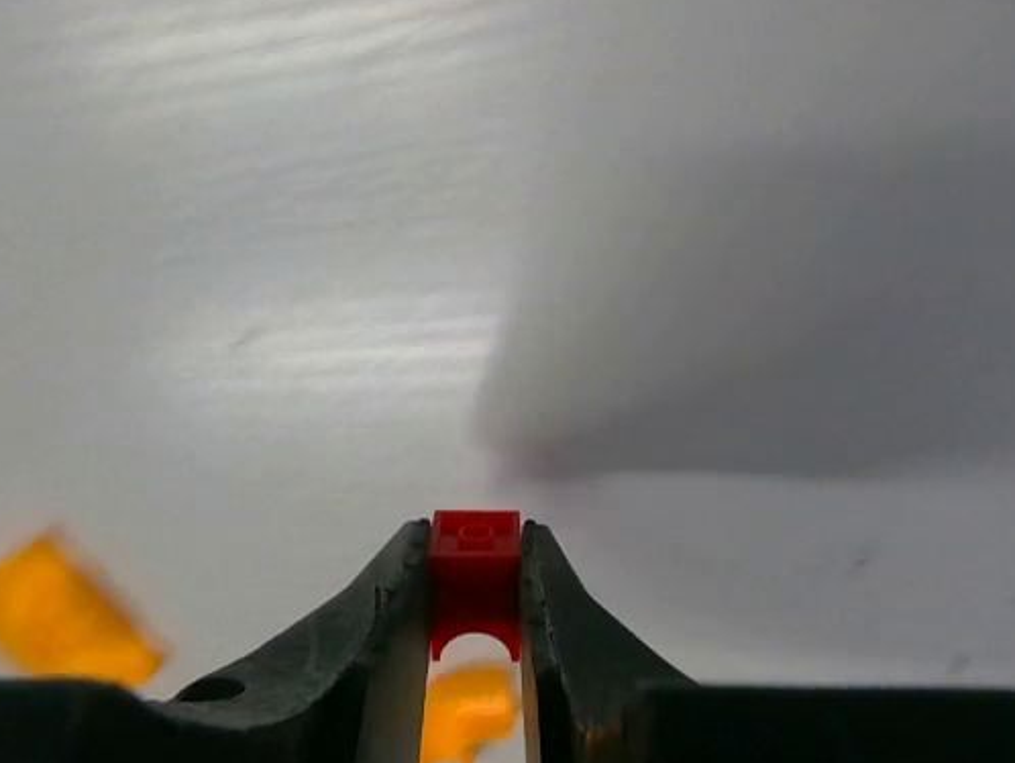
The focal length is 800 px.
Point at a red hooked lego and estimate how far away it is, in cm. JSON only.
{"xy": [473, 545], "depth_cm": 13.0}
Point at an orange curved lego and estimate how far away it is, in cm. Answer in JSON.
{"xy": [51, 619], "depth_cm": 22.4}
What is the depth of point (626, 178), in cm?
13.6
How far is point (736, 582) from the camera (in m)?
0.172
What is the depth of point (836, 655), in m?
0.176
